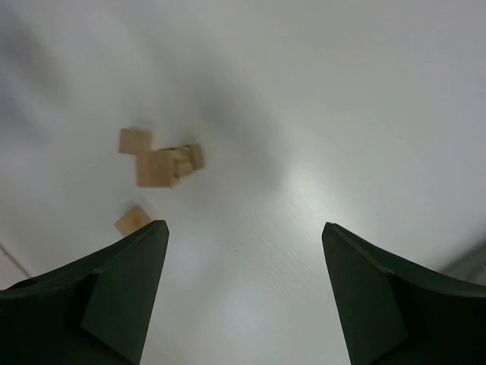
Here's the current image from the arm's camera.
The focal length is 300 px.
- Does a leftward translation of the gripper move it away from the tan wood block near x=156, y=165? (yes/no)
- No
- so is the wooden cube near x=135, y=141 more than 10 cm from the fingertips in a straight line or what? (yes/no)
- Yes
- Imagine the robot picked up the wooden cube near x=135, y=141 and placed it at the tan wood block near x=156, y=165. Would it have moved the object closer to the camera or farther from the camera?
- Closer
